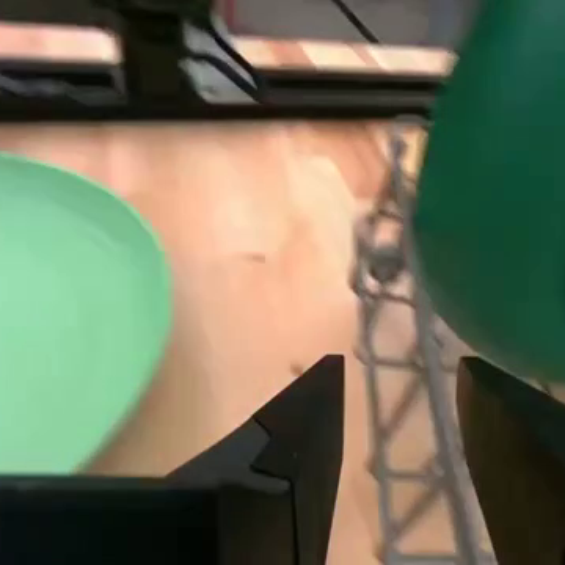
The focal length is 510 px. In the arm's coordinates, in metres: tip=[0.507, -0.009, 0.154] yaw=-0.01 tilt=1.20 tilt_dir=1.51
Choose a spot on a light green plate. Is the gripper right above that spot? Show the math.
Light green plate: at (13, 303)
Spot straight below the gripper: below the image
Error right in the image ≈ -0.184 m
Error up in the image ≈ 0.129 m
Image right, in the arm's axes = (cos(yaw), sin(yaw)) = (cos(-0.01), sin(-0.01)) = (1.000, -0.010)
Image up, in the arm's axes = (-sin(yaw), cos(yaw)) = (0.010, 1.000)
Move = error right × image right + error up × image up = -0.184 × (1.000, -0.010) + 0.129 × (0.010, 1.000) = (-0.183, 0.131) m
Goal = tip + move = (0.507, -0.009) + (-0.183, 0.131) = (0.324, 0.122) m
Distance to move = √((-0.183)² + 0.131²) = 0.225 m
Lined up (within 0.02 m)? 0.225 ≥ 0.02, so no
